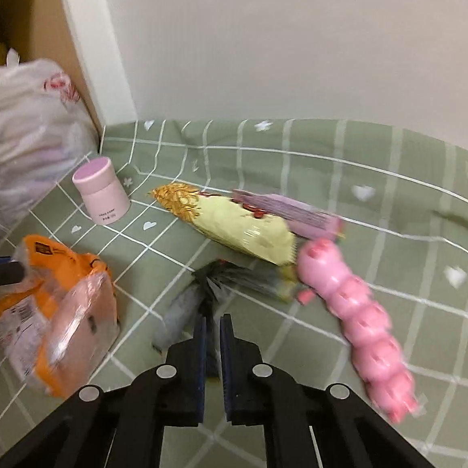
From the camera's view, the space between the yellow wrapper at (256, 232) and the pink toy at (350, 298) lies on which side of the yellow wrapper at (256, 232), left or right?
right
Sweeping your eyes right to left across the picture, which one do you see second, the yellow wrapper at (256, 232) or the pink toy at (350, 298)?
the yellow wrapper
